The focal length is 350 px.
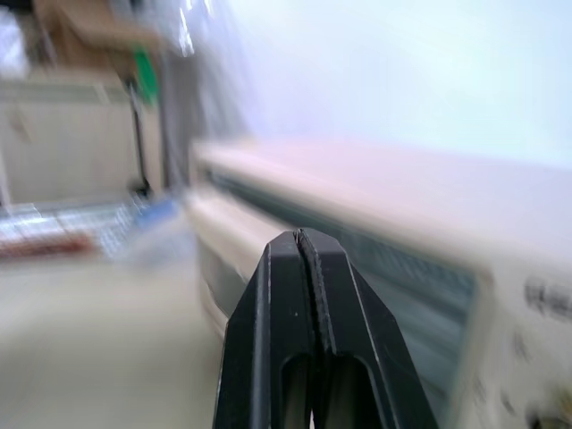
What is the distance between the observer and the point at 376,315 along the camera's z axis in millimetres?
65

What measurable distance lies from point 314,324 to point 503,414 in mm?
132

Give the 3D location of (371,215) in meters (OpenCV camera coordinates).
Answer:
(0.044, 0.001, 0.173)

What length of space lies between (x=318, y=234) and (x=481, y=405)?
128 millimetres

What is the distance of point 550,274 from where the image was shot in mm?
119

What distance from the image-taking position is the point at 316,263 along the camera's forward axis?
0.07 m

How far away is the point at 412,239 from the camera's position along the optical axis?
0.520 ft

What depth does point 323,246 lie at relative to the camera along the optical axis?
3.12 inches

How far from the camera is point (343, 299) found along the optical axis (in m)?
0.07

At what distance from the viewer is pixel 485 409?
0.15 metres

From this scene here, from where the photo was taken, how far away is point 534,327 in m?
0.12

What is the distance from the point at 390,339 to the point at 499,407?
12.2 centimetres

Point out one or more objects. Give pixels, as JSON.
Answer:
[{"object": "oven", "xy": [401, 206]}]

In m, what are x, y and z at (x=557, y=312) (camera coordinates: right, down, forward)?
(0.093, 0.033, 0.118)
